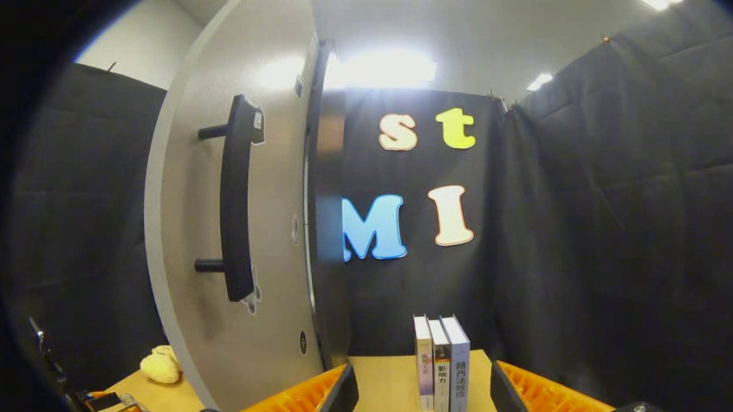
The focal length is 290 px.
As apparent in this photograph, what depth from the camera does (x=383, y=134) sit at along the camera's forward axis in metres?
1.313

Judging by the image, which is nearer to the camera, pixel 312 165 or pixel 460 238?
pixel 312 165

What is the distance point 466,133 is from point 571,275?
922mm

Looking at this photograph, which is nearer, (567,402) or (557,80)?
(567,402)

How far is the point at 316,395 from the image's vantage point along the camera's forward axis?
0.334ft

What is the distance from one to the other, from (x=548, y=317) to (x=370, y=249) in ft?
2.553

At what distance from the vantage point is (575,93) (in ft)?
2.398

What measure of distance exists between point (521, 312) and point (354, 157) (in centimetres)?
104.4

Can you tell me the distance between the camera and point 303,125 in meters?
0.476

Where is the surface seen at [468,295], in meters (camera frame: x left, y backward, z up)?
(-0.417, -1.044, -0.420)

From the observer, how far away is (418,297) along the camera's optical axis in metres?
1.076

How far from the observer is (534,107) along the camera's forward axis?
1.032 m

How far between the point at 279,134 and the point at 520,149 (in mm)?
1140

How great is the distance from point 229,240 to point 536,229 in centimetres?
109.6

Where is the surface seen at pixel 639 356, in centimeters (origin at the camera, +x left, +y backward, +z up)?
(-69.5, -34.7, -42.4)

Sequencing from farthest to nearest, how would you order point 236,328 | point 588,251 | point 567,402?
point 588,251 → point 236,328 → point 567,402

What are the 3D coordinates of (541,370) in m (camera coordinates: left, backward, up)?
(-0.613, -0.694, -0.674)

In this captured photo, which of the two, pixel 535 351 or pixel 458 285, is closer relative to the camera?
pixel 535 351

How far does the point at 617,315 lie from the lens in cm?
48.0

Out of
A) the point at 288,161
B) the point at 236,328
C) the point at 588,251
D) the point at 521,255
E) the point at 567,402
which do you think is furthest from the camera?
the point at 521,255

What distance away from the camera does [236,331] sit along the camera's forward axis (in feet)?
0.646

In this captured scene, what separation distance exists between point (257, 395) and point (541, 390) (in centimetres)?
23.7

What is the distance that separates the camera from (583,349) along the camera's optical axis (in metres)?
0.563
